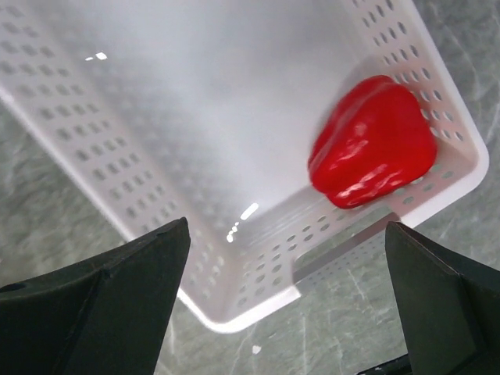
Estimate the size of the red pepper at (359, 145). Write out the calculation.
True size ≈ 8.3 cm
Edge pixels: (309, 172), (420, 113)
Size in pixels = √((420 − 309)² + (172 − 113)²) = 126 px
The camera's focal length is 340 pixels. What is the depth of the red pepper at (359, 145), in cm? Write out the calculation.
Distance = focal length × true size ÷ size in pixels = 340 × 8.3 ÷ 126 = 22.4 cm
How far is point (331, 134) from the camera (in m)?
0.23
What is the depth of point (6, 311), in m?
0.06
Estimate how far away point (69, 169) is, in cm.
19.1
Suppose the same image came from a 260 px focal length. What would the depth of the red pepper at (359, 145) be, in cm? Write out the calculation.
Distance = focal length × true size ÷ size in pixels = 260 × 8.3 ÷ 126 = 17.1 cm
